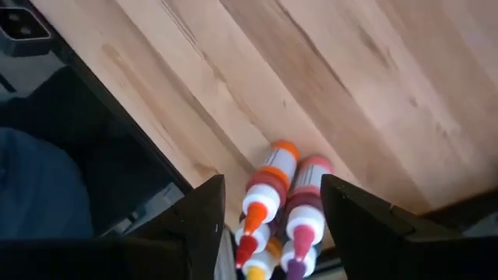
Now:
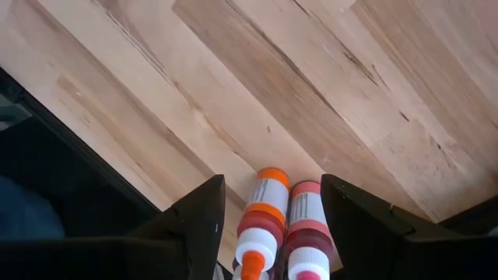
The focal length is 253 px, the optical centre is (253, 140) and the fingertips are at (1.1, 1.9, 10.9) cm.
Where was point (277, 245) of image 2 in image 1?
[280, 202]
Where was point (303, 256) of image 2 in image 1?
[302, 213]
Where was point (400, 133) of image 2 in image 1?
[408, 118]
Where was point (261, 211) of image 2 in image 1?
[270, 173]
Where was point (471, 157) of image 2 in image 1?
[476, 147]
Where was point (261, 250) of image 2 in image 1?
[265, 202]
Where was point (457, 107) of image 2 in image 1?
[467, 97]
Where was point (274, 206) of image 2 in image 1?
[282, 171]
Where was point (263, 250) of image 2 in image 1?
[267, 204]
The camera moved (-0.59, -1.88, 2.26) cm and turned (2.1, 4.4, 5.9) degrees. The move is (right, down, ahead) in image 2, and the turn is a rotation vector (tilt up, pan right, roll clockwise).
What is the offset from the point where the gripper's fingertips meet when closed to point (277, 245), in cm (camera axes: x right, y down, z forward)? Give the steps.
Same point in image 1: (280, 202)
Lens distortion: small
Corrected for the turn = (280, 202) rotated by (-2.1, -4.4, -5.9) degrees = (267, 209)
Parallax in y = 209 − 245 = -36 px
Pixels from centre = 209 − 140 = 69 px
Depth = (focal length × move down − pixels from centre × move ahead) / parallax = (253 × (-1.88) − 69 × 2.26) / (-36) = (-475.64 − 155.94) / (-36) = -631.58 / (-36) = 17.5 cm
Right of the camera = (x − centre x) × depth / focal length = (277 − 253) × 17.5 / 253 = 1.7 cm
Down from the camera = (y − centre y) × depth / focal length = (245 − 140) × 17.5 / 253 = 7.3 cm
From the fingertips = (right, down, depth) − fingertips = (1.7, 7.3, 17.5) − (1.1, 1.9, 10.9) = (0.6, 5.4, 6.6) cm
Would closing now pinch that exact spot? no
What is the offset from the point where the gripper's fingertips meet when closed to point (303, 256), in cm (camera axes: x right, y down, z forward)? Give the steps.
Same point in image 1: (302, 213)
Lens distortion: small
Corrected for the turn = (302, 213) rotated by (-2.1, -4.4, -5.9) degrees = (290, 218)
Parallax in y = 218 − 256 = -38 px
Pixels from centre = 218 − 140 = 78 px
Depth = (focal length × move down − pixels from centre × move ahead) / parallax = (253 × (-1.88) − 78 × 2.26) / (-38) = (-475.64 − 176.28) / (-38) = -651.92 / (-38) = 17.2 cm
Right of the camera = (x − centre x) × depth / focal length = (303 − 253) × 17.2 / 253 = 3.4 cm
Down from the camera = (y − centre y) × depth / focal length = (256 − 140) × 17.2 / 253 = 7.9 cm
From the fingertips = (right, down, depth) − fingertips = (3.4, 7.9, 17.2) − (1.1, 1.9, 10.9) = (2.3, 6.0, 6.3) cm
Would closing now pinch that exact spot? no
